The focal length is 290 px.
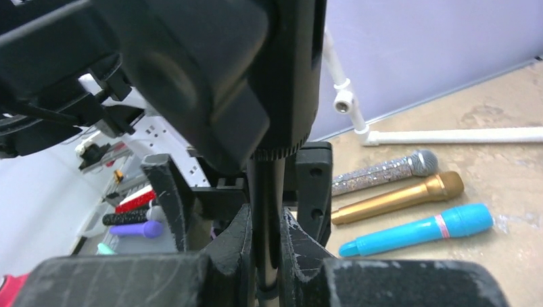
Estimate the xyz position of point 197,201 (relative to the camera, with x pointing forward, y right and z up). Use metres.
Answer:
(0.233, -0.059, -0.038)

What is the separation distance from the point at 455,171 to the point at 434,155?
0.156 feet

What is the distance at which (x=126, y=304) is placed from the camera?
0.029 meters

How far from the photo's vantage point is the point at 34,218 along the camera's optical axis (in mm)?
2322

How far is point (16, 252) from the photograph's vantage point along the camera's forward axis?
2143 millimetres

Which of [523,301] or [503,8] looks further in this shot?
[503,8]

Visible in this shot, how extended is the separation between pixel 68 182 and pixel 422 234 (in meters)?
3.037

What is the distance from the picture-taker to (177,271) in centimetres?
3.2

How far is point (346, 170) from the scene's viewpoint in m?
0.670

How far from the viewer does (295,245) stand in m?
0.091

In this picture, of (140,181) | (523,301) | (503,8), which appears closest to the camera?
(523,301)

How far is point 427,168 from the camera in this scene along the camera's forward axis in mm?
530

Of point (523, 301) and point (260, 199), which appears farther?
point (523, 301)

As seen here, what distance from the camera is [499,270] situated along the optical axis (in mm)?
396

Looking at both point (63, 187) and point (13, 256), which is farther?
point (63, 187)

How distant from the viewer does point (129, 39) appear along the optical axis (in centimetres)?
5.1

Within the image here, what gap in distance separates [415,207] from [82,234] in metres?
2.895

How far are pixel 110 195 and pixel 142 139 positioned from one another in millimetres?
909

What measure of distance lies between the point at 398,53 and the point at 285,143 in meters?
0.719

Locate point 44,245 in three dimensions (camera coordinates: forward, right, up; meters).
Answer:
(2.316, -1.823, -0.741)

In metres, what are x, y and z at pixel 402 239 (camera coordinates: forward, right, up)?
(0.463, 0.208, -0.138)

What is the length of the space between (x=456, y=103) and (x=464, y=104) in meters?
0.017

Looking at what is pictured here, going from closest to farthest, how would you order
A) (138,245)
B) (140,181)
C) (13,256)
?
1. (138,245)
2. (140,181)
3. (13,256)
